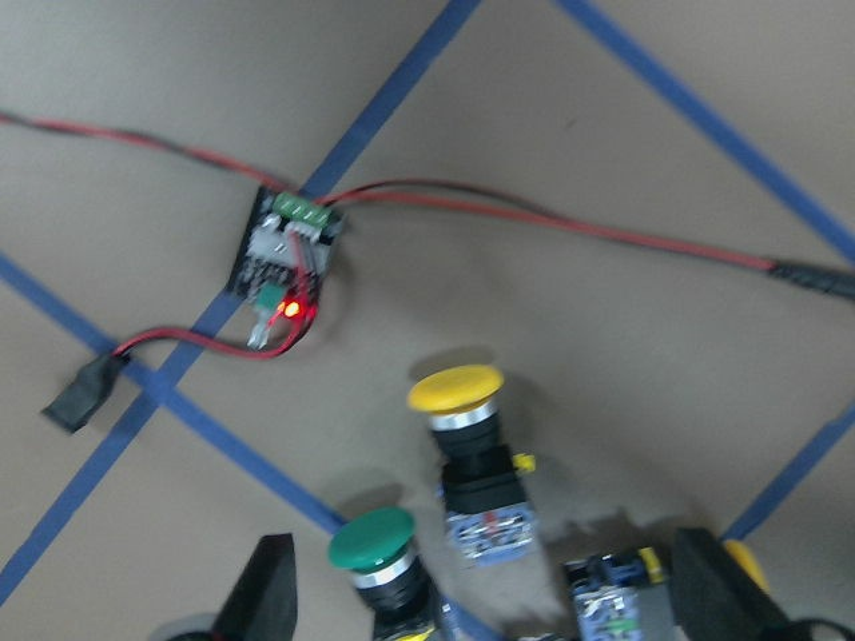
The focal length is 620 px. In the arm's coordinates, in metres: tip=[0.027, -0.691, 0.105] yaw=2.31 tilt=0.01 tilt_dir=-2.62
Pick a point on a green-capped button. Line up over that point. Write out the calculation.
Green-capped button: at (369, 544)
Spot straight below the gripper: (464, 450)
Gap right in the image ≈ -0.038 m
Gap up in the image ≈ -0.039 m
Image right, in the arm's axes = (cos(yaw), sin(yaw)) = (cos(2.31), sin(2.31)) = (-0.674, 0.739)
Image up, in the arm's axes = (-sin(yaw), cos(yaw)) = (-0.739, -0.674)
Move = gap right * image right + gap up * image up = -0.038 * (-0.674, 0.739) + (-0.039) * (-0.739, -0.674) = (0.054, -0.002) m
Target = tip + move = (0.027, -0.691) + (0.054, -0.002) = (0.081, -0.693) m
Distance to move = sqrt(0.054^2 + (-0.002)^2) = 0.054 m
Already lined up (within 0.02 m)? 0.054 >= 0.02, so no
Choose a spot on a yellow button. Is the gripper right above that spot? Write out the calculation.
Yellow button: at (461, 387)
Spot straight below the gripper: (464, 450)
Gap right in the image ≈ 0.000 m
Gap up in the image ≈ 0.025 m
Image right, in the arm's axes = (cos(yaw), sin(yaw)) = (cos(2.31), sin(2.31)) = (-0.674, 0.739)
Image up, in the arm's axes = (-sin(yaw), cos(yaw)) = (-0.739, -0.674)
Move = gap right * image right + gap up * image up = 0.000 * (-0.674, 0.739) + 0.025 * (-0.739, -0.674) = (-0.018, -0.017) m
Target = tip + move = (0.027, -0.691) + (-0.018, -0.017) = (0.009, -0.708) m
Distance to move = sqrt((-0.018)^2 + (-0.017)^2) = 0.025 m
Lined up (within 0.02 m)? 0.025 >= 0.02, so no
